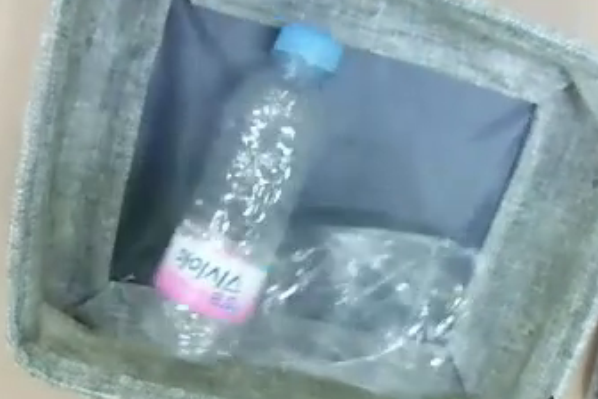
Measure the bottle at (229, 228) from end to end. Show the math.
Actual span ≈ 19.5 cm
Edges: (180, 355), (309, 25)
Apparent span = sqrt((309 - 180)^2 + (355 - 25)^2) = 354 px
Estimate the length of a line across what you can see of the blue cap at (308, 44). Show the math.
Actual span ≈ 3.3 cm
Edges: (280, 33), (341, 57)
Apparent span = sqrt((341 - 280)^2 + (57 - 33)^2) = 66 px
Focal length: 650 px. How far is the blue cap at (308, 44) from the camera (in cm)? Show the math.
Distance = focal length * actual span / apparent span = 650 * 3.3 / 66 = 32.5 cm
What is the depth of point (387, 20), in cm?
30.3
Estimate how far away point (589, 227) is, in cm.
32.3
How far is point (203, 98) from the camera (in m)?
0.329
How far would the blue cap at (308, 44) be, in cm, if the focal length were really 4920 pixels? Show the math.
Distance = focal length * actual span / apparent span = 4920 * 3.3 / 66 = 246.0 cm
